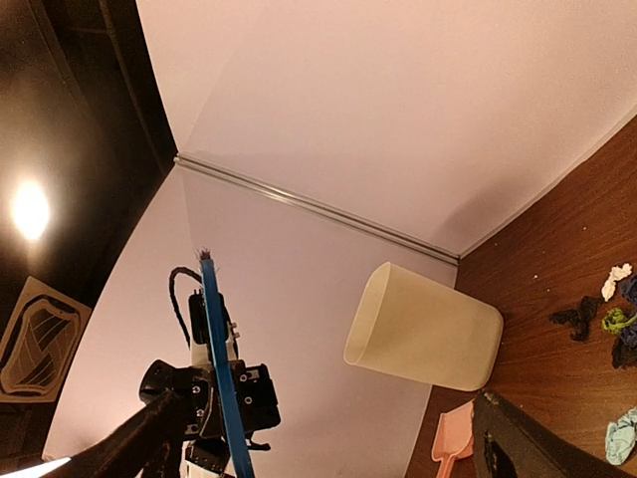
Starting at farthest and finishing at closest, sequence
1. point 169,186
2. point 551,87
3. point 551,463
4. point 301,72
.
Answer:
point 169,186 → point 301,72 → point 551,87 → point 551,463

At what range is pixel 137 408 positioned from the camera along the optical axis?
2.335 ft

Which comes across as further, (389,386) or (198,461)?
(389,386)

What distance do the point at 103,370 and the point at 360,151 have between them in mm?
885

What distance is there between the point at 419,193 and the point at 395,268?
292mm

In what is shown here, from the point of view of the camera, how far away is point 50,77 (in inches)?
61.81

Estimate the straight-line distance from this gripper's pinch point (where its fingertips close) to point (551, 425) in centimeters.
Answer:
45.9

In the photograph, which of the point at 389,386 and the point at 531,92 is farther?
the point at 389,386

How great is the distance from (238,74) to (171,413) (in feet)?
2.378

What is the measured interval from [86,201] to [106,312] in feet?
6.641

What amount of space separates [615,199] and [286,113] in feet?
2.204

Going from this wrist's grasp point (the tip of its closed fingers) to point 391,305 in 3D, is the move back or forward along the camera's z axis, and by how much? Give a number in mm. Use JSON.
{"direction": "forward", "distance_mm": 465}

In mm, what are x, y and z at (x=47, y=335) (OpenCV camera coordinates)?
(-2102, 747, 1894)

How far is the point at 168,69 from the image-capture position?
0.704 m

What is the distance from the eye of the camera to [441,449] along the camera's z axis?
22.67 inches

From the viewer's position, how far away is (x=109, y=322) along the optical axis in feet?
2.598

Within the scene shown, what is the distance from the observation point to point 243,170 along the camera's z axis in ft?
3.296

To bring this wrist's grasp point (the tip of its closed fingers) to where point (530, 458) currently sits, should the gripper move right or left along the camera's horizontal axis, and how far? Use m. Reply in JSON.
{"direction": "right", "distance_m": 0.045}

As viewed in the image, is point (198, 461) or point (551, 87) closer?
point (198, 461)

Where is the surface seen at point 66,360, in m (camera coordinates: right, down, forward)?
(-2.125, 1.025, 2.095)

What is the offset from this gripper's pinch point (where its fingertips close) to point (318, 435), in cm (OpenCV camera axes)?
(-1.5, 44.9, 66.3)

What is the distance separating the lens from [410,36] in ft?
1.529

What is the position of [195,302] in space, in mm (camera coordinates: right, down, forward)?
(-124, 63, 308)

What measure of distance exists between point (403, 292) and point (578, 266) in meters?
0.304

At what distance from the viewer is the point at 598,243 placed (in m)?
0.392

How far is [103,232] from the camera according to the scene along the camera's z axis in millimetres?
2537

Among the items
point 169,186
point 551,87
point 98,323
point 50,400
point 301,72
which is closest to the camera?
point 551,87
